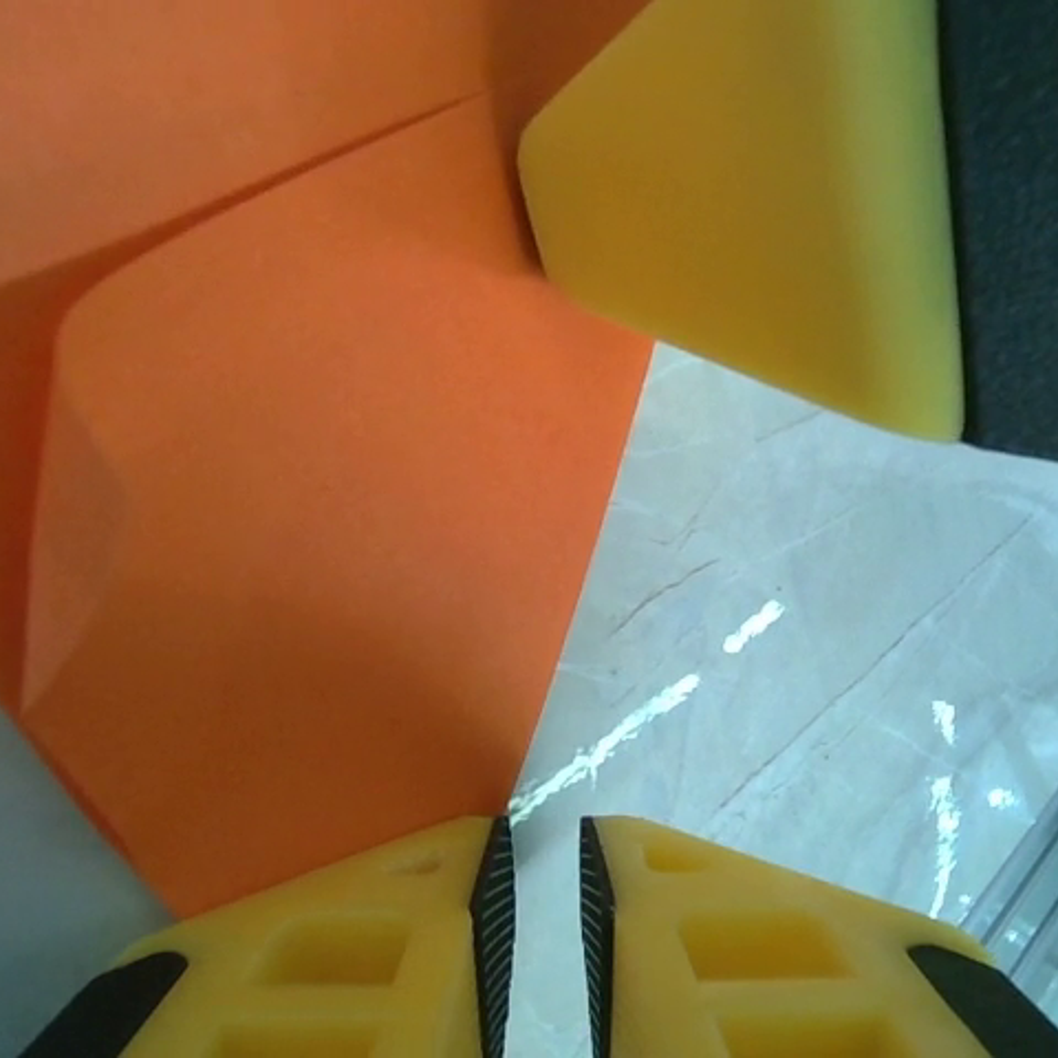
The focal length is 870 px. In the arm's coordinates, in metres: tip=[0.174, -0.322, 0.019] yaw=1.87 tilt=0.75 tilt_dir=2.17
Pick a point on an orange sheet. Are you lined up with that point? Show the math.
Orange sheet: pixel (318, 435)
Going straight down, the gripper lands at: (514, 841)
Offset right in the picture ≈ -0.021 m
Offset up in the picture ≈ 0.047 m
Picture right, in the arm's axes = (cos(yaw), sin(yaw)) = (cos(1.87), sin(1.87)) = (-0.295, 0.956)
Picture up, in the arm's axes = (-sin(yaw), cos(yaw)) = (-0.956, -0.295)
Move = offset right × picture right + offset up × picture up = -0.021 × (-0.295, 0.956) + 0.047 × (-0.956, -0.295) = (-0.039, -0.034) m
New position = tip + move = (0.174, -0.322) + (-0.039, -0.034) = (0.135, -0.356) m
Distance to move = √((-0.039)² + (-0.034)²) = 0.052 m
Lined up (within 0.02 m)? 0.052 ≥ 0.02, so no
